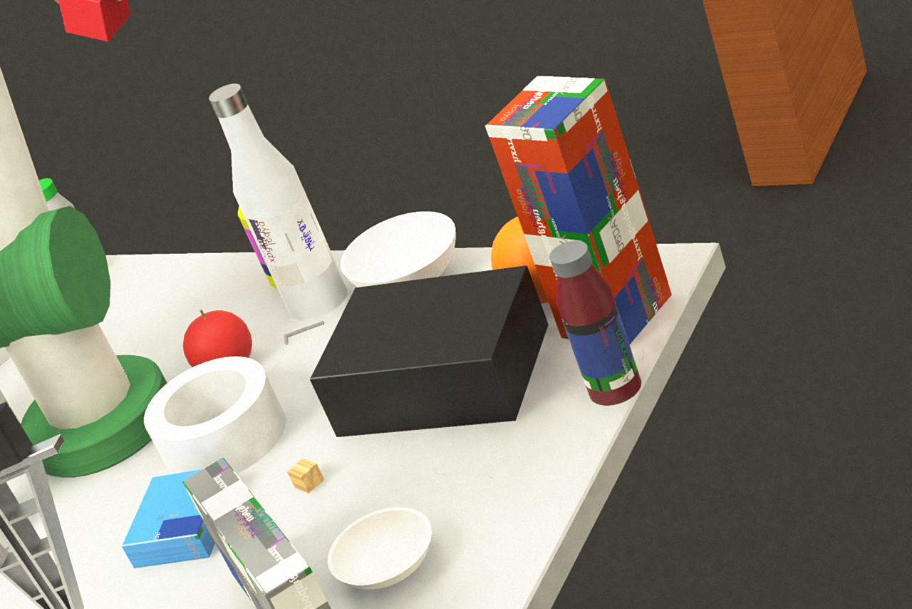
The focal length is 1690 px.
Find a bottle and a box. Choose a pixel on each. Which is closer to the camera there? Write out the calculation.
Bottle: at (278, 213), depth ≈ 153.3 cm
Box: at (253, 543), depth ≈ 117.6 cm
Depths: 117.6 < 153.3
Closer to the camera: box
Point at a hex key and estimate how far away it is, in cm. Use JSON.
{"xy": [301, 331], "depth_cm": 157.9}
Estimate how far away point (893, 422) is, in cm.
224.3
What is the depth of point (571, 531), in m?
1.24
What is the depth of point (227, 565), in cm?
131.1
